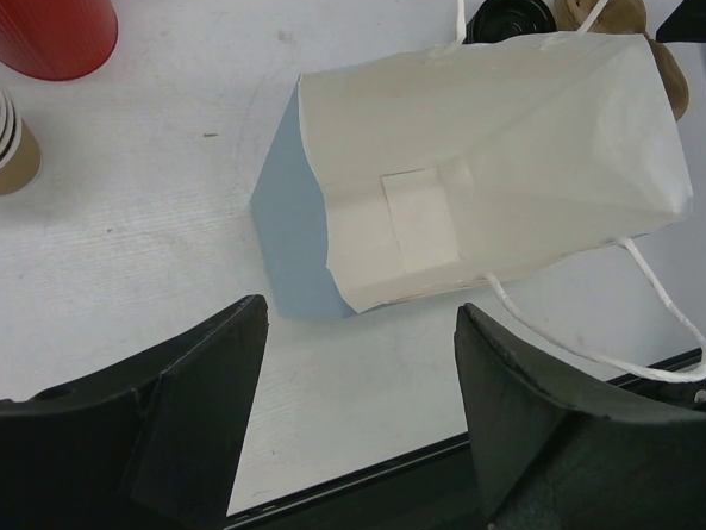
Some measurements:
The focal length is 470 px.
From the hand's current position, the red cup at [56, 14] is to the left.
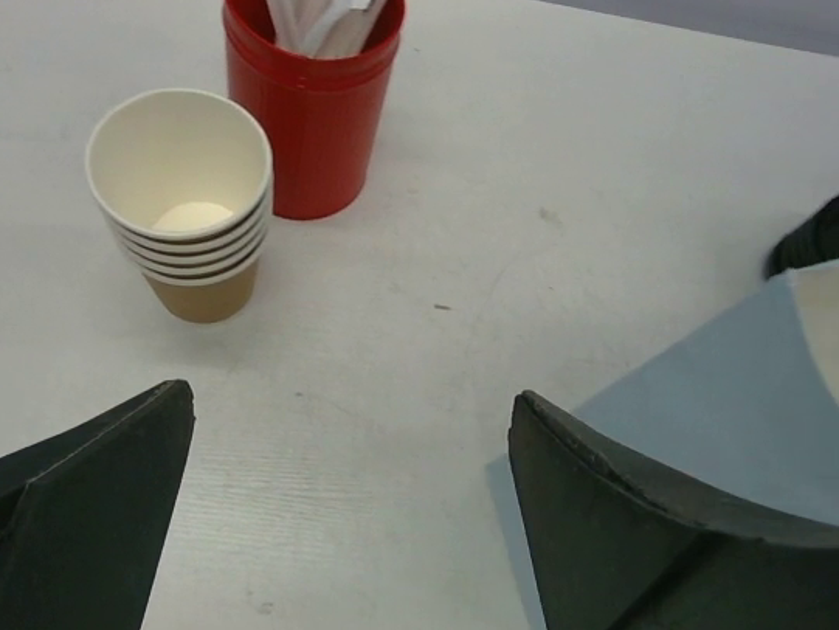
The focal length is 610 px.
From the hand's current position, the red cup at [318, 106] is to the left.
